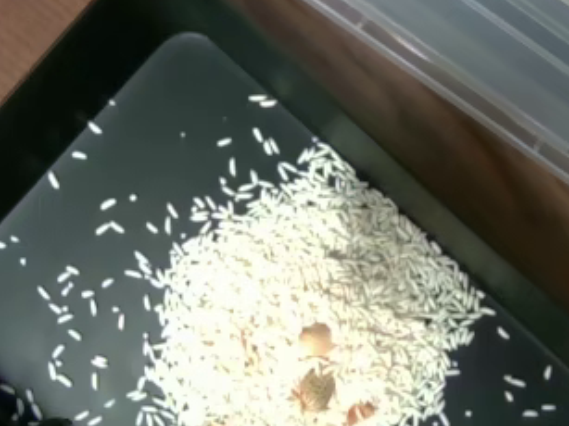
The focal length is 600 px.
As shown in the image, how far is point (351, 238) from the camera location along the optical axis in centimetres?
23.6

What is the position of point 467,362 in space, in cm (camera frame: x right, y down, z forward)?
(7.3, 5.9, 23.2)

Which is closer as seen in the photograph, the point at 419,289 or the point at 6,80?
the point at 419,289

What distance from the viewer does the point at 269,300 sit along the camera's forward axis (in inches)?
9.32

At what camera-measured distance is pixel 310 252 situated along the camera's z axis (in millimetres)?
237

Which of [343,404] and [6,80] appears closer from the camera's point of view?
[343,404]

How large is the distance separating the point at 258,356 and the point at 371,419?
0.168ft

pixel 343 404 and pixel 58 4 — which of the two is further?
pixel 58 4

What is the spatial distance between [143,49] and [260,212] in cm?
7.8

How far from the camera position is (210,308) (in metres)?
0.24

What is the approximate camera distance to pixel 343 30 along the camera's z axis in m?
0.24

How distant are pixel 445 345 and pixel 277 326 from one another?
6.7cm

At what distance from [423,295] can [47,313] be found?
15.0cm

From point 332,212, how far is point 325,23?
7.6 centimetres

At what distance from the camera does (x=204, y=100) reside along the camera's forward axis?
0.799 ft

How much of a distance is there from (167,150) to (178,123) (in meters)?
0.01

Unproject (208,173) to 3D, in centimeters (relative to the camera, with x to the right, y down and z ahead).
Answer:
(-3.0, -1.5, 24.2)

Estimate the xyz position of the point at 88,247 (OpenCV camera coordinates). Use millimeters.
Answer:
(-78, 14, 246)

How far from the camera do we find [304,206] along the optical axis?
23.9cm

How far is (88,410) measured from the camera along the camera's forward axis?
245 millimetres

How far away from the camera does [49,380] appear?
0.25 m
